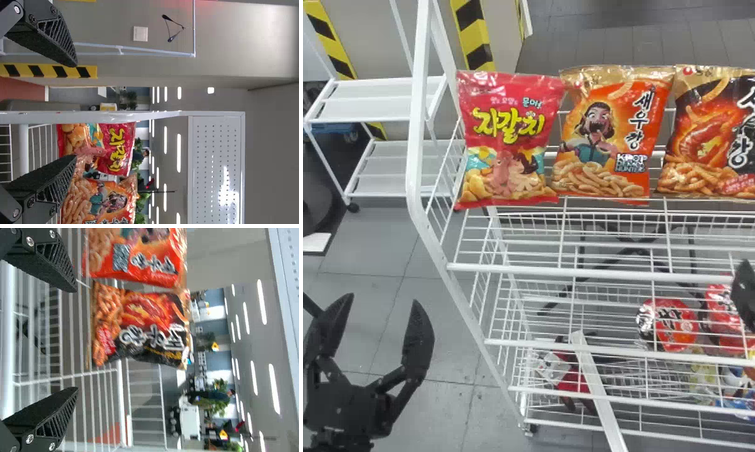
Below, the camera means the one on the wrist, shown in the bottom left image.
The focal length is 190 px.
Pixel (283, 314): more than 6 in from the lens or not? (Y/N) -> Y
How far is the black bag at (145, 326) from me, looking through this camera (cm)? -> approx. 35.5 cm
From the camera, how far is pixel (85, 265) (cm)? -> approx. 36.7 cm
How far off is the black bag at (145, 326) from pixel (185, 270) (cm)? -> approx. 15.1 cm
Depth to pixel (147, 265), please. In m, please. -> approx. 0.371 m
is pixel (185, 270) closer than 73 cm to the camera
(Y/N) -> Y
